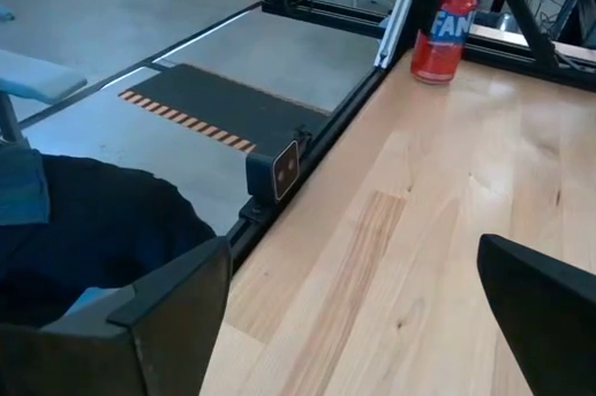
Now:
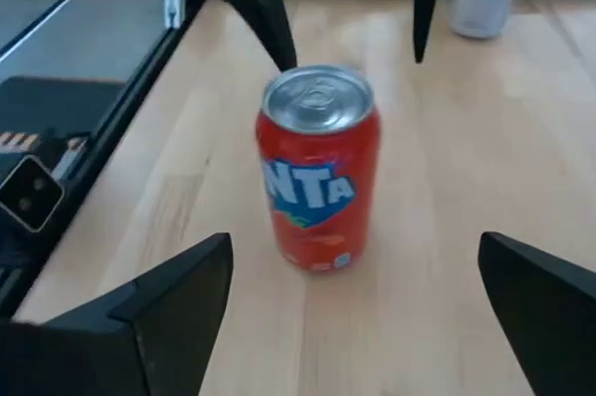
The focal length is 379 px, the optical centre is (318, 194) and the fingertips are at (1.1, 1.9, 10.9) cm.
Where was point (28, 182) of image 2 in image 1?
[287, 160]
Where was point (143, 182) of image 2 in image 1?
[353, 189]
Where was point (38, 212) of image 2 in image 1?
[283, 185]
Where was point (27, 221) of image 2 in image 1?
[277, 189]
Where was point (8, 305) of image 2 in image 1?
[244, 252]
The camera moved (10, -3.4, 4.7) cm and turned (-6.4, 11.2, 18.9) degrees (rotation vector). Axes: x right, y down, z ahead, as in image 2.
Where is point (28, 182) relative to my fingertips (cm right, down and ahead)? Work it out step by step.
Same point in image 1: (287, 160)
Lens distortion: small
Without the rotation = (287, 160) rotated by (6.4, -11.2, -18.9) degrees = (193, 140)
Disparity in x = 193 − 28 = 165 px
Pixels from centre = 193 − 318 = -125 px
Depth = (focal length × move right − pixels from centre × move ahead) ÷ disparity = (379 × 10 − (-125) × 4.7) ÷ 165 = (3790 − (-587.5)) ÷ 165 = 4377.5 ÷ 165 = 26.5 cm
Right of the camera ≈ -20.6 cm
Down from the camera ≈ -0.8 cm
Offset = (right, down, depth) − fingertips = (-20.6, -0.8, 26.5) − (1.1, 1.9, 10.9) = (-21.7, -2.7, 15.6) cm
If I closed now, would that point be between the fingertips? no
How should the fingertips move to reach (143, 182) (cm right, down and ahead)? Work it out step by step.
Same point in image 1: (353, 189)
Lens distortion: small
Without the rotation = (353, 189) rotated by (6.4, -11.2, -18.9) degrees = (269, 148)
Disparity in x = 269 − 143 = 126 px
Pixels from centre = 269 − 318 = -49 px
Depth = (focal length × move right − pixels from centre × move ahead) ÷ disparity = (379 × 10 − (-49) × 4.7) ÷ 126 = (3790 − (-230.3)) ÷ 126 = 4020.3 ÷ 126 = 31.9 cm
Right of the camera ≈ -14.9 cm
Down from the camera ≈ -1.0 cm
Offset = (right, down, depth) − fingertips = (-14.9, -1.0, 31.9) − (1.1, 1.9, 10.9) = (-16.0, -2.9, 21.0) cm
If I closed now, would that point be between the fingertips? no
